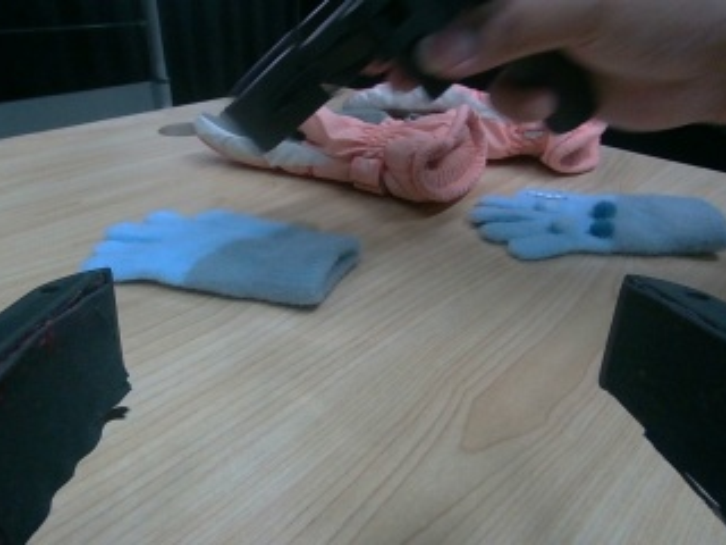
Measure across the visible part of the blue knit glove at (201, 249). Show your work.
Physical span ≈ 13.5 cm
Edges: (107, 236), (348, 271)
Apparent span = √((348 - 107)² + (271 - 236)²) = 244 px
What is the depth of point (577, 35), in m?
0.17
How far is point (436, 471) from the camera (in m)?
0.15
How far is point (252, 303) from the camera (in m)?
0.23
